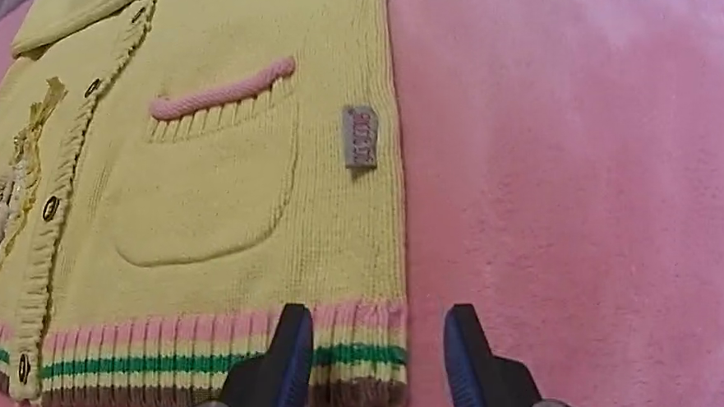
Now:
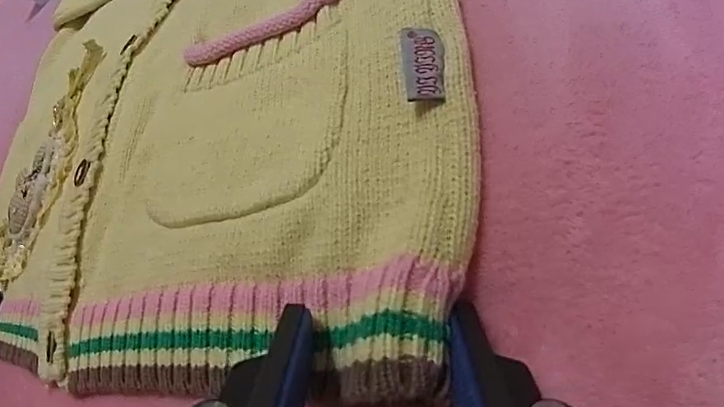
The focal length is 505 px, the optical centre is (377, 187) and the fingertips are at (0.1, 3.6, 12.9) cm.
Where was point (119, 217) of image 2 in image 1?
[89, 253]
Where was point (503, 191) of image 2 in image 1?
[424, 243]
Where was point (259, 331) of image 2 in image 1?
[218, 356]
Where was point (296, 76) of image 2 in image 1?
[252, 140]
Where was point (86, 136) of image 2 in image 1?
[52, 173]
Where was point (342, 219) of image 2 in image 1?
[291, 263]
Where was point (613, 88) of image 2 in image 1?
[522, 164]
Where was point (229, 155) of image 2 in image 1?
[193, 206]
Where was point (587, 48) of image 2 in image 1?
[502, 130]
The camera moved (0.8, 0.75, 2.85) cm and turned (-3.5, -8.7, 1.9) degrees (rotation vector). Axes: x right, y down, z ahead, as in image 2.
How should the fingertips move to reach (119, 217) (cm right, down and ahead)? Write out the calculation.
Match in image 1: (89, 253)
Lens distortion: too large to triangulate
Depth: about 17.5 cm
Right of the camera: about -9.9 cm
Down from the camera: about 1.1 cm
From the fingertips = (right, down, depth) - fingertips = (-9.9, 1.1, 17.5) - (0.1, 3.6, 12.9) = (-10.0, -2.5, 4.6) cm
Would the fingertips close on that exact spot? no
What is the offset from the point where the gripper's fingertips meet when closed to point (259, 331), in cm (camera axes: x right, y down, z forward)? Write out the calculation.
Match in image 1: (218, 356)
Lens distortion: too large to triangulate
Depth: about 12.8 cm
Right of the camera: about -3.2 cm
Down from the camera: about 3.8 cm
From the fingertips = (right, down, depth) - fingertips = (-3.2, 3.8, 12.8) - (0.1, 3.6, 12.9) = (-3.3, 0.2, -0.1) cm
Would the fingertips close on that exact spot? maybe
